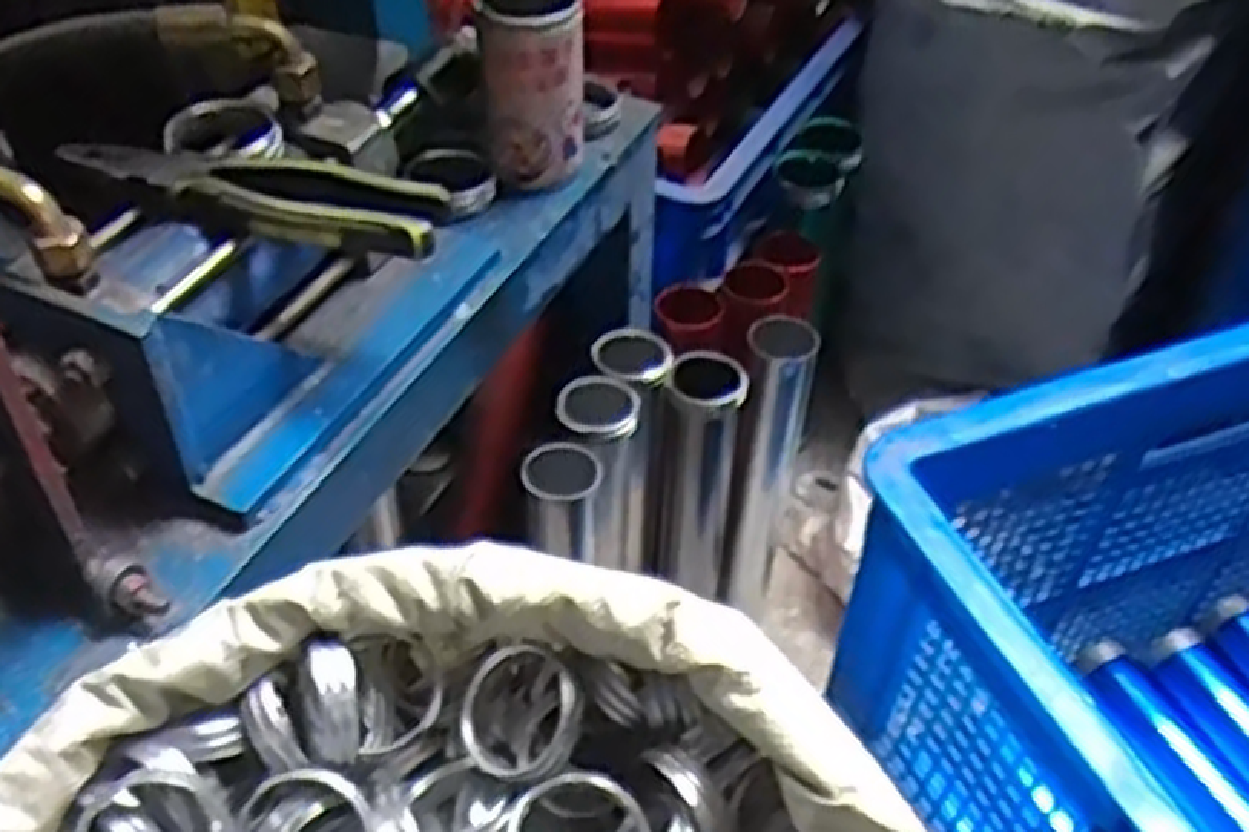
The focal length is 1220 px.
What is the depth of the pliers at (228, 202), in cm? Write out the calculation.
Opposite edges: (56, 157), (435, 225)
Actual size across the view ~ 19.5 cm
Size in the image = sqrt((435 - 56)**2 + (225 - 157)**2) = 385 px
Depth = focal length * actual size / size in the image = 1220 * 19.5 / 385 = 61.8 cm
